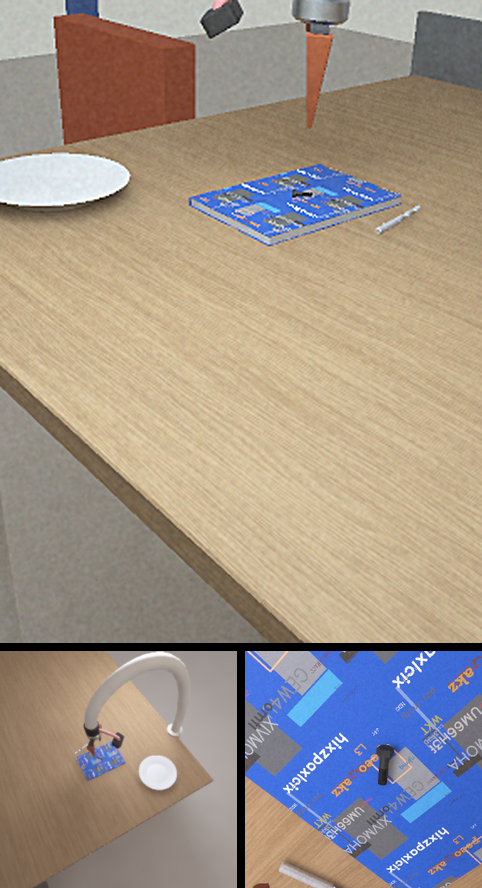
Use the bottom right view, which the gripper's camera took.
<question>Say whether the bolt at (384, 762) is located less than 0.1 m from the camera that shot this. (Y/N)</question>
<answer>N</answer>
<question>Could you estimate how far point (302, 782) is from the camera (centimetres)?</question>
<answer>23.3</answer>
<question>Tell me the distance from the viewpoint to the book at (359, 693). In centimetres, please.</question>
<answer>20.6</answer>
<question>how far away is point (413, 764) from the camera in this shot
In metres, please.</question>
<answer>0.224</answer>
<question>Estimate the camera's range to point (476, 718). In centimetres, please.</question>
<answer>20.9</answer>
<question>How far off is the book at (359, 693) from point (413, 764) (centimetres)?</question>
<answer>5.6</answer>
